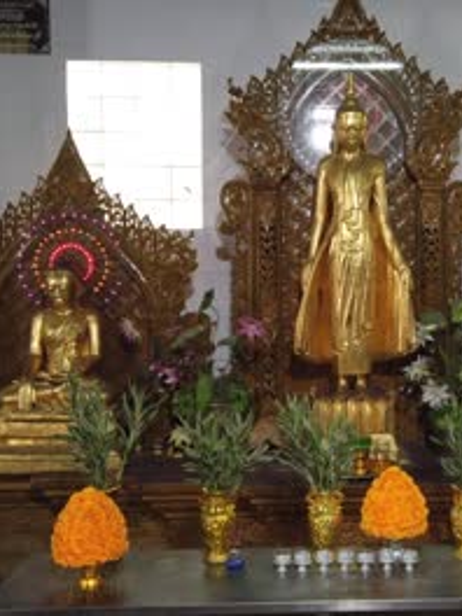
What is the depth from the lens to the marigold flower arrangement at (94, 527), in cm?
275.8
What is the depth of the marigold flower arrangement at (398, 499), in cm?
300.5
